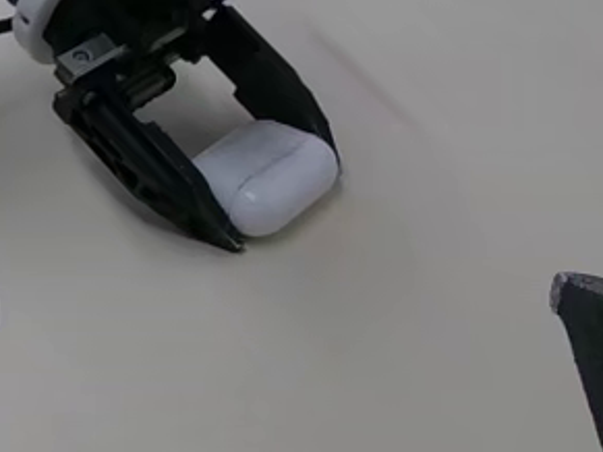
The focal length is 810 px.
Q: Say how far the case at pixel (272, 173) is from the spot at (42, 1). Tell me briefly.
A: ~10.8 centimetres
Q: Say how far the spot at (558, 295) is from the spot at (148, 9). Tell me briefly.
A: ~23.8 centimetres
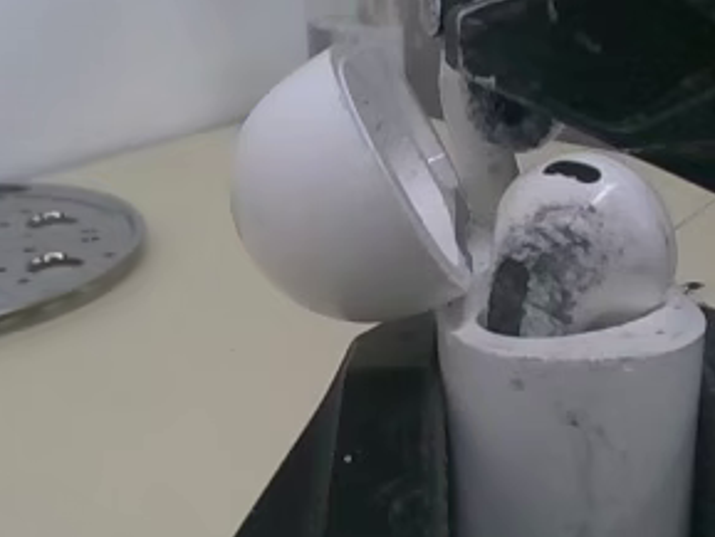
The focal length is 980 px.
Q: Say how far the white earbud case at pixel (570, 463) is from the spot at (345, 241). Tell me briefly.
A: ~2.3 centimetres
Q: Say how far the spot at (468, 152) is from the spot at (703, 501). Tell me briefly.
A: ~3.4 centimetres
